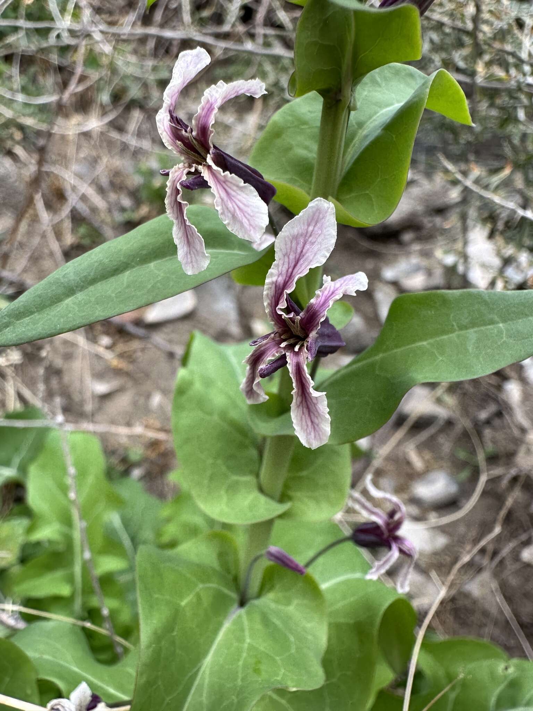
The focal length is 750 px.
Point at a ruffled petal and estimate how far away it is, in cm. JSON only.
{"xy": [299, 253], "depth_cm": 7.8}
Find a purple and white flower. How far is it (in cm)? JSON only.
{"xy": [298, 323], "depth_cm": 8.2}
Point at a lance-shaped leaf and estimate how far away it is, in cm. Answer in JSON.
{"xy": [364, 142], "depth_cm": 8.8}
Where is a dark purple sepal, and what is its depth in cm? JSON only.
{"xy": [244, 173], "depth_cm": 8.3}
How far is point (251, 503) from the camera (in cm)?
10.8
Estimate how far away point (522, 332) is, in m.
0.08
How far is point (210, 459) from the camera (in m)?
0.11
